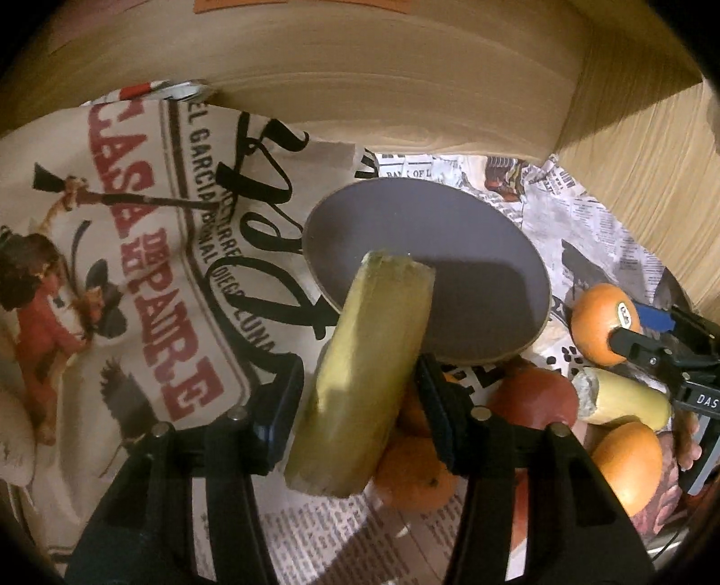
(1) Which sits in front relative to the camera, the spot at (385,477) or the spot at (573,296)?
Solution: The spot at (385,477).
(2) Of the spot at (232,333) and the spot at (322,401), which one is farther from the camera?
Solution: The spot at (232,333).
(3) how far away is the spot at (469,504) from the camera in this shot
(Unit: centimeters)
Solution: 4.4 cm.
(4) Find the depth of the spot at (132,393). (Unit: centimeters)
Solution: 11.2 cm.
